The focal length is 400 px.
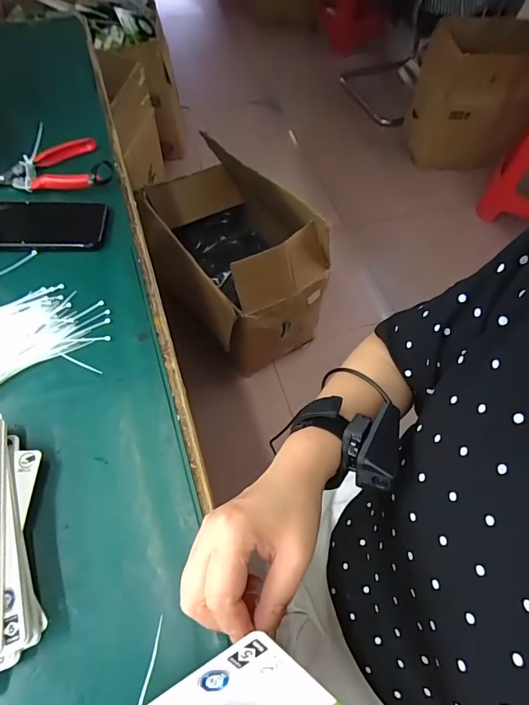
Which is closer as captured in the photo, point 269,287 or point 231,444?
point 269,287

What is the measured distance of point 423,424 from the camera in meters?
0.301

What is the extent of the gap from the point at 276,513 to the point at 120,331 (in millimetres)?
285

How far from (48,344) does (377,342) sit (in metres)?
0.335

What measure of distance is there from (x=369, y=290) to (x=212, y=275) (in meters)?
0.737

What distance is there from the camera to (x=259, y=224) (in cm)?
135.8

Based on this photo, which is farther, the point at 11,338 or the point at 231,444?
the point at 231,444

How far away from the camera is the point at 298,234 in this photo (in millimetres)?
986

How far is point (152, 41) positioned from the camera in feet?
4.837

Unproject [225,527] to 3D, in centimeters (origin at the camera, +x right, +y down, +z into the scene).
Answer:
(-2.2, 10.4, 22.4)

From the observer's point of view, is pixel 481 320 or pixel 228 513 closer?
pixel 228 513

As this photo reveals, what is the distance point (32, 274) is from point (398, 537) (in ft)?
1.558

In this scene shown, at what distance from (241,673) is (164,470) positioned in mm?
205

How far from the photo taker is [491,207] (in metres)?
1.702

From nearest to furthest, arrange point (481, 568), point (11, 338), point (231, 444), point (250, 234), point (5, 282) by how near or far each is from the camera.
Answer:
1. point (481, 568)
2. point (11, 338)
3. point (5, 282)
4. point (231, 444)
5. point (250, 234)

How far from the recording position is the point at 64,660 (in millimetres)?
279

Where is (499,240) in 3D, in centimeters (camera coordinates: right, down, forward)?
(103.3, -47.6, 173.7)

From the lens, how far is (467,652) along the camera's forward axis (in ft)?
0.707

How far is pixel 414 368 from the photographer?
34.8 centimetres

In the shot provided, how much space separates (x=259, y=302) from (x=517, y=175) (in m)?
1.343

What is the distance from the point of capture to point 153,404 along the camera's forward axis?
1.280 feet

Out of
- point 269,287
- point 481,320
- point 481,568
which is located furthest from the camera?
point 269,287

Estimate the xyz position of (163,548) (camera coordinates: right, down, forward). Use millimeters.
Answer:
(-84, 167, 322)
